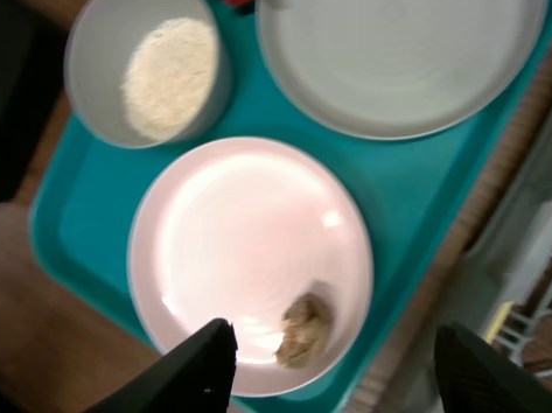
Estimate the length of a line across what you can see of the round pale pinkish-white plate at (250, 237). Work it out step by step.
True size: about 18.7 cm
Edges: (142, 199), (360, 327)
Size in pixels = sqrt((360 - 142)^2 + (327 - 199)^2) = 253 px
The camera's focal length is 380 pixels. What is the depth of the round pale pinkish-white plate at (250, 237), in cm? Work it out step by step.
Distance from the camera = focal length * true size / size in pixels = 380 * 18.7 / 253 = 28.1 cm
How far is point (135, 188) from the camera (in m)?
0.31
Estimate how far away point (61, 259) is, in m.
0.33
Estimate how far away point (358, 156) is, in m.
0.27
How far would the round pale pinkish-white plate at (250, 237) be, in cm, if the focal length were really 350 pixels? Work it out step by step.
Distance from the camera = focal length * true size / size in pixels = 350 * 18.7 / 253 = 25.9 cm
